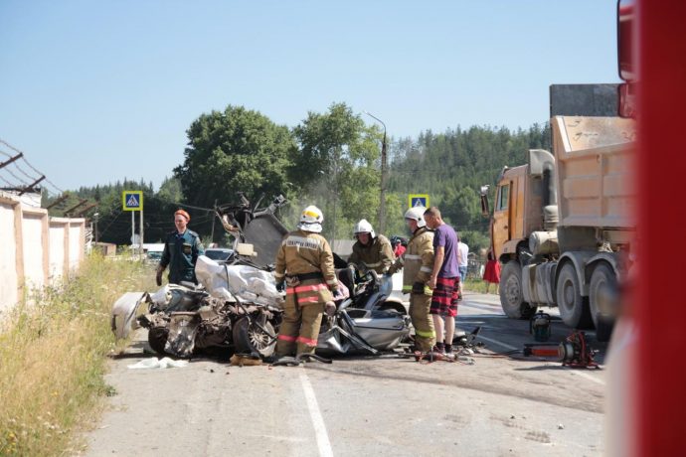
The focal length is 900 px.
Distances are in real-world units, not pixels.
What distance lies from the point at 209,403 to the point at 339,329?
3127mm

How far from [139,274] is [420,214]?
1234 cm

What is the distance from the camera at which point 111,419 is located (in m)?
7.48

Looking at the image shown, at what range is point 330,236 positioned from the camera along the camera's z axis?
55.9 m

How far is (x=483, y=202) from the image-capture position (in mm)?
18312

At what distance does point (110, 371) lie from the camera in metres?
9.98

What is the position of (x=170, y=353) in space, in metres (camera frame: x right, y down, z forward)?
(-2.06, 1.49, 10.76)

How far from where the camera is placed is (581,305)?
1309cm

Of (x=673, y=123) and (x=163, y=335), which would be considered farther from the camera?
(x=163, y=335)

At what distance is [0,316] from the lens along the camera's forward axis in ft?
31.1

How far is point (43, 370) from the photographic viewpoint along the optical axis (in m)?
7.38

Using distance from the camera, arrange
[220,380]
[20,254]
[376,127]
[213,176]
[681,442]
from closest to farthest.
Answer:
[681,442]
[220,380]
[20,254]
[376,127]
[213,176]

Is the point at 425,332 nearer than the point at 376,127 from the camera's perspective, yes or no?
Yes

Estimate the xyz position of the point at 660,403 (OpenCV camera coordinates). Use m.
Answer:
(0.45, 0.25, 1.27)

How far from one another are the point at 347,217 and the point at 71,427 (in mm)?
51193

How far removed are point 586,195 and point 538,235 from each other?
2.81m

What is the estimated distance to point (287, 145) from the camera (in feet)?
226

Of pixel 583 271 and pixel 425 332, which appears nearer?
pixel 425 332

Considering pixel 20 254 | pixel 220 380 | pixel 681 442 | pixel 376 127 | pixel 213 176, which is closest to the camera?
pixel 681 442

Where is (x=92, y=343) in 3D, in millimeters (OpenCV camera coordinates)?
(-2903, 1333, 10461)

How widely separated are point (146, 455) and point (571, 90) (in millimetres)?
10519

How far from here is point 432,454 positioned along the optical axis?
6.32m

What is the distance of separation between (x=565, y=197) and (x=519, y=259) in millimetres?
3248
